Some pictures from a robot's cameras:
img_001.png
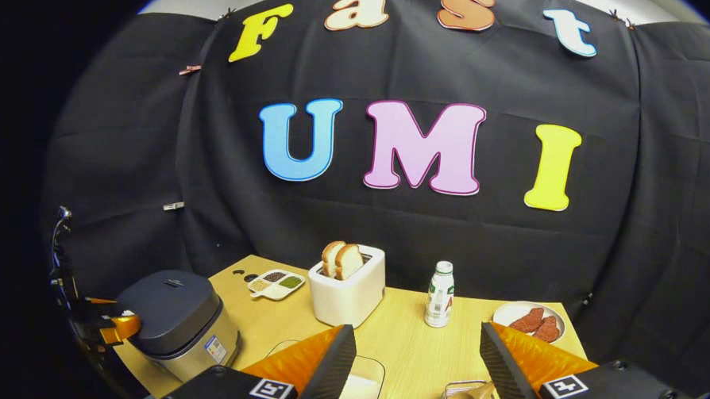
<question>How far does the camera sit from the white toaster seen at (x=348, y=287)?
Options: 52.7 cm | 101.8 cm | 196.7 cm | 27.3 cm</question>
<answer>52.7 cm</answer>
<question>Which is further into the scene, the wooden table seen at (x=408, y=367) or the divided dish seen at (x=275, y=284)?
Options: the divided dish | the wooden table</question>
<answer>the divided dish</answer>
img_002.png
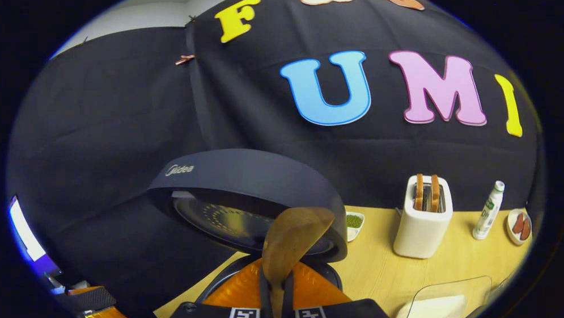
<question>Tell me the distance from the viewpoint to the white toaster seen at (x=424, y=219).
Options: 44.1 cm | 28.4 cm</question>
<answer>28.4 cm</answer>
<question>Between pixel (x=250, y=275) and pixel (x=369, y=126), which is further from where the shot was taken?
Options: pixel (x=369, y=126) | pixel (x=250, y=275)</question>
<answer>pixel (x=369, y=126)</answer>
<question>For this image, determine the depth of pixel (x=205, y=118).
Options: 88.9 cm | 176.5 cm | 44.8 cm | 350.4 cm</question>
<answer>88.9 cm</answer>
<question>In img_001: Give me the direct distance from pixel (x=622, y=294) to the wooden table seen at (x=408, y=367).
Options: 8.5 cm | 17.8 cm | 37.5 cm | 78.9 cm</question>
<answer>78.9 cm</answer>
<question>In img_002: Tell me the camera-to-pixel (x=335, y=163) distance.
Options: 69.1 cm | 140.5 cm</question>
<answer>69.1 cm</answer>
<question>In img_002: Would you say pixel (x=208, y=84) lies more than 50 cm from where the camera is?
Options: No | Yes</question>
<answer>Yes</answer>
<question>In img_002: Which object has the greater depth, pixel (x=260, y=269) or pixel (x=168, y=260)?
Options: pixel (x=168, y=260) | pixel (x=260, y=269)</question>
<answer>pixel (x=168, y=260)</answer>
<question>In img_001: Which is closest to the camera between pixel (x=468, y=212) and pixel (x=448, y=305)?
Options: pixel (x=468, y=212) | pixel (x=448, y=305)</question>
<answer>pixel (x=448, y=305)</answer>
